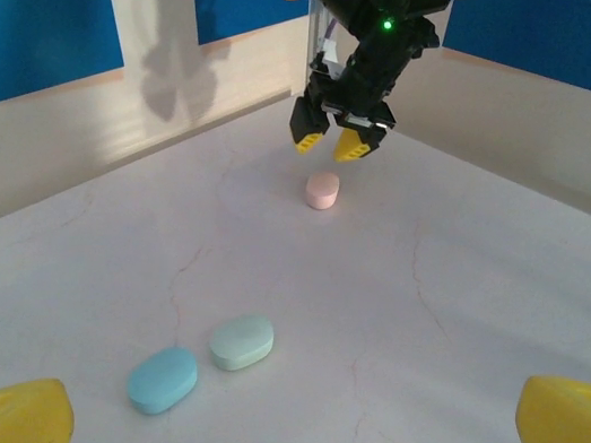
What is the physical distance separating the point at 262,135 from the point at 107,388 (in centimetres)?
46.6

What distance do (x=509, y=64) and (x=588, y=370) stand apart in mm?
449

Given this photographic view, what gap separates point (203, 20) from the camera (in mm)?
659

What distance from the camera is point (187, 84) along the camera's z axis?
0.687 metres

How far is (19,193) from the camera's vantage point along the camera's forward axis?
563 millimetres

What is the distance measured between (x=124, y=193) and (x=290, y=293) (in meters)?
0.277

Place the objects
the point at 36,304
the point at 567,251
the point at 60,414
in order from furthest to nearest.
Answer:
the point at 567,251
the point at 36,304
the point at 60,414

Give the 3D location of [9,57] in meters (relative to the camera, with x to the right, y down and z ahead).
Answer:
(-0.319, -0.183, 0.490)

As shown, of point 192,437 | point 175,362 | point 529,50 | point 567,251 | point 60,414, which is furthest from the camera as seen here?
point 529,50

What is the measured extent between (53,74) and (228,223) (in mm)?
278

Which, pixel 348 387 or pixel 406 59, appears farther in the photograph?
pixel 406 59

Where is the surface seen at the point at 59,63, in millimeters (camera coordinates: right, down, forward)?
(-285, -190, 533)

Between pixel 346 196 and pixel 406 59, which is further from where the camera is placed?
pixel 346 196

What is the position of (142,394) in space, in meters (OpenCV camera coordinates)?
(-0.121, 0.138, 0.345)

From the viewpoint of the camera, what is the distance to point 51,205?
0.560 metres

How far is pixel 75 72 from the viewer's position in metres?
0.551

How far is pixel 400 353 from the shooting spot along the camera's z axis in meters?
0.415

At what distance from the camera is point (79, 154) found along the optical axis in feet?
1.978

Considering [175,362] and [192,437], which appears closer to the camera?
[192,437]

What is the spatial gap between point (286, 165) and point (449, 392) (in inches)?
15.30

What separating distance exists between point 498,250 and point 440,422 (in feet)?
0.816

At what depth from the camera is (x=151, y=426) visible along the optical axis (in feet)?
1.145

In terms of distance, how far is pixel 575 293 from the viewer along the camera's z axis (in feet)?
1.596
